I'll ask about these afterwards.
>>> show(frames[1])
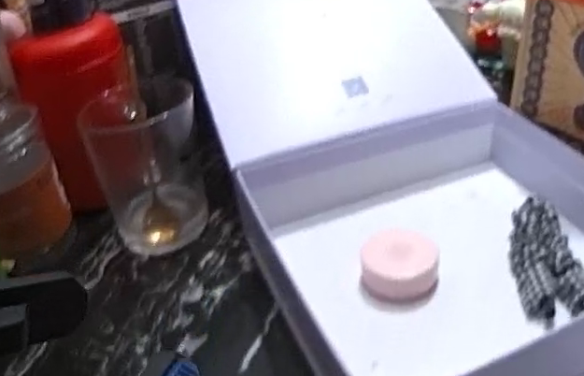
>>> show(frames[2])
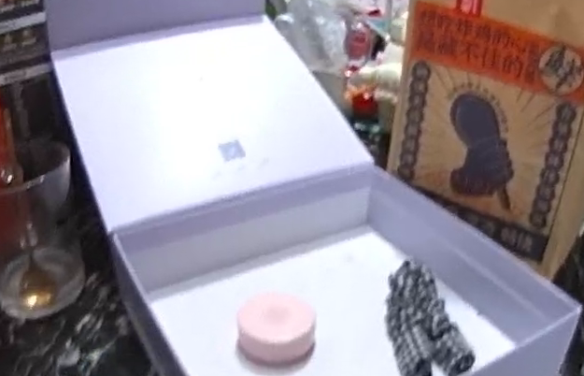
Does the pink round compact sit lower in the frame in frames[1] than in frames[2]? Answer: no
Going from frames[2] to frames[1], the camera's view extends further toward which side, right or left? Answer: left
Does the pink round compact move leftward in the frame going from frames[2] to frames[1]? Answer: no
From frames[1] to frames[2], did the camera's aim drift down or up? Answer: up
